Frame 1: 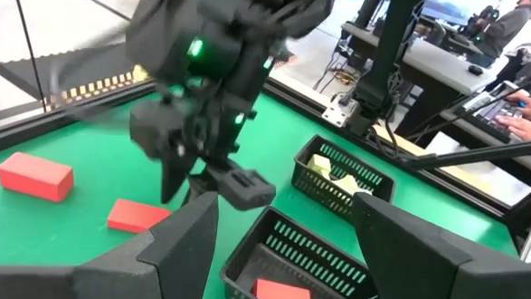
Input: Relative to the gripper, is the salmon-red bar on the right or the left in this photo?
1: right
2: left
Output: 2
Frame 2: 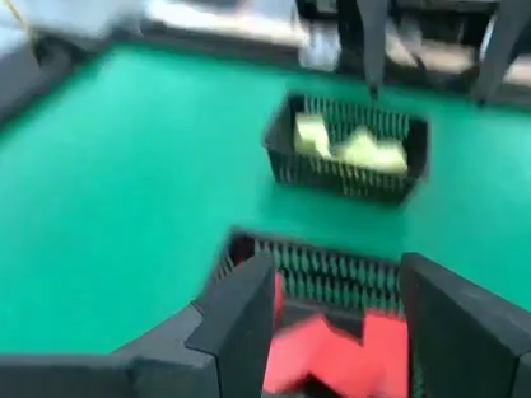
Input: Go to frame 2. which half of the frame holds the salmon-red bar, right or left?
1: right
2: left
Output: 1
